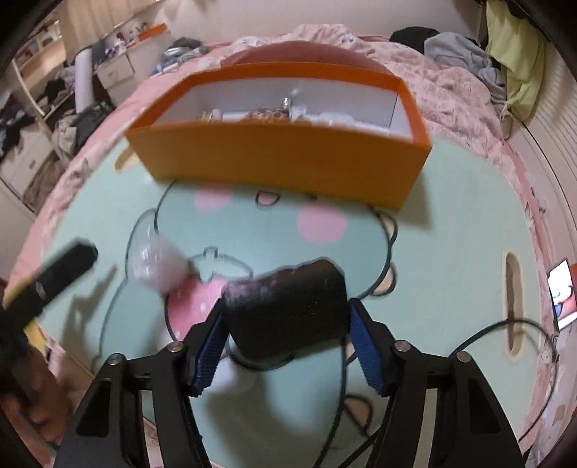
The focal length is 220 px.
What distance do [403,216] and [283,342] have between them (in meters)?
0.127

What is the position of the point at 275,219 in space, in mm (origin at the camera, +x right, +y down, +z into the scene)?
(-8, -19, 160)

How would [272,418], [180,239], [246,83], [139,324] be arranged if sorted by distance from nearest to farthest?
[272,418]
[139,324]
[180,239]
[246,83]

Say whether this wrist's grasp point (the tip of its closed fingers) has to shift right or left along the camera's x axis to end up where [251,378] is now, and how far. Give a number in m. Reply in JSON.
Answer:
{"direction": "left", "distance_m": 0.022}

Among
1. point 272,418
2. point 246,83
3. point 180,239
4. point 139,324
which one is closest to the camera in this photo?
point 272,418

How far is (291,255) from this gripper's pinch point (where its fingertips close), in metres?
0.034

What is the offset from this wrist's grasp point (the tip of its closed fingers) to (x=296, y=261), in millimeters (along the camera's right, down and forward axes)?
(5, -26, 15)

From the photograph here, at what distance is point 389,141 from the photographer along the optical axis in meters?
0.103

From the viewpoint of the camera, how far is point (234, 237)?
0.155 metres

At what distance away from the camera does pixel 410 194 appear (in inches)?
6.44

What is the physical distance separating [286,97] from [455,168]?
199 millimetres

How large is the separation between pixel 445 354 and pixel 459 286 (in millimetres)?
51

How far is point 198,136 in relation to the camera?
13.3 centimetres

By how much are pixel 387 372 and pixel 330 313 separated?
0.141 feet

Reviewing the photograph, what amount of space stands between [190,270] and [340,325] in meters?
0.106

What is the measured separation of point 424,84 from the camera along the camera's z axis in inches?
14.55

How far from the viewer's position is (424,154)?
0.336 feet

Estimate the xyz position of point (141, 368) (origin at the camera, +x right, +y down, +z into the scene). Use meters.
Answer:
(-0.057, 0.048, 0.063)

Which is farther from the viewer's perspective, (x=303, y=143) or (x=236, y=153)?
(x=236, y=153)

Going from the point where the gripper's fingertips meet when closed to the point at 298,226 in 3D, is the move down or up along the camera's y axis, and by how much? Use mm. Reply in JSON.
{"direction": "up", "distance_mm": 50}

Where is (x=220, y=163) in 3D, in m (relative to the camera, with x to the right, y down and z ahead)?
(-0.052, -0.063, 0.157)

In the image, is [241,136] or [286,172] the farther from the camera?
[286,172]

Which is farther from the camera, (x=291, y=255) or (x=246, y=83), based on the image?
(x=246, y=83)

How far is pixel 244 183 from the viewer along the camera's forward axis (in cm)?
17.4

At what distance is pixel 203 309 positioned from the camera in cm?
13.2

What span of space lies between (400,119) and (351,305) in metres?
0.176

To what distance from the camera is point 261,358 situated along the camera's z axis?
0.106 metres
